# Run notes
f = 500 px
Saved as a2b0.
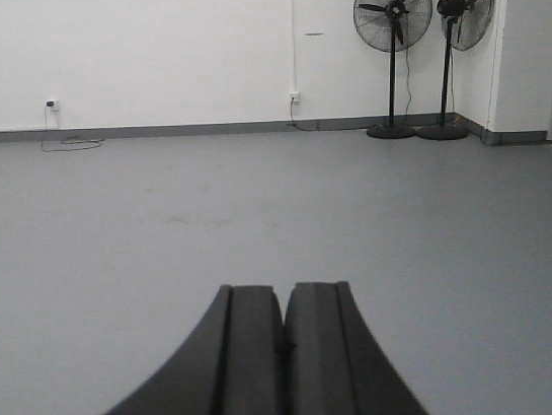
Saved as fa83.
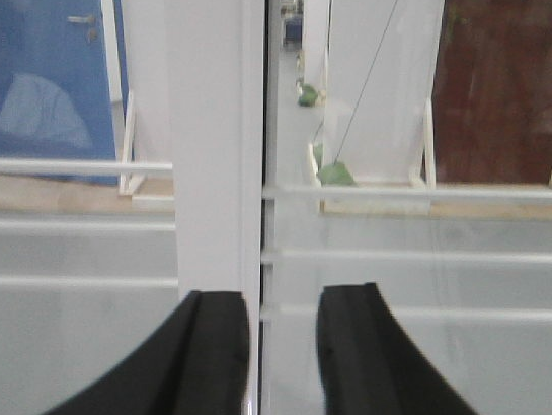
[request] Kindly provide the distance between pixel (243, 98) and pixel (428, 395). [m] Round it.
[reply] 0.4 m
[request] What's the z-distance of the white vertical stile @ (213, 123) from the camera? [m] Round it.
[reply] 0.4 m
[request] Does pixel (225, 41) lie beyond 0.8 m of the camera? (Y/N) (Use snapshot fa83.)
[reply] N
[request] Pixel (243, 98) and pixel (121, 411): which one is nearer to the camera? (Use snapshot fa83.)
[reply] Pixel (121, 411)
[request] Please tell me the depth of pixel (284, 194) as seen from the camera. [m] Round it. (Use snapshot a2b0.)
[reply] 2.8 m
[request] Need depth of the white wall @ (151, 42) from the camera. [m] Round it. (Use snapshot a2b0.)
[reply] 3.9 m
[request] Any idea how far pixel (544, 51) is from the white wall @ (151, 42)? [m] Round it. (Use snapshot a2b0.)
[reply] 2.8 m
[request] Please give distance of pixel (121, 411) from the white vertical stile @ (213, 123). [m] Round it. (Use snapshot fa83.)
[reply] 0.4 m
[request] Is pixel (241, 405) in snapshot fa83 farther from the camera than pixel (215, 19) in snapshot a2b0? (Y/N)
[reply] N
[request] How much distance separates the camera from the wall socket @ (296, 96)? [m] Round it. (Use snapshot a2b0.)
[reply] 4.0 m
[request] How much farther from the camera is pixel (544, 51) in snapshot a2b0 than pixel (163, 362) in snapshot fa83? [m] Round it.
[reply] 3.1 m
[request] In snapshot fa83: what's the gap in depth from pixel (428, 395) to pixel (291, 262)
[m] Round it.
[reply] 0.4 m
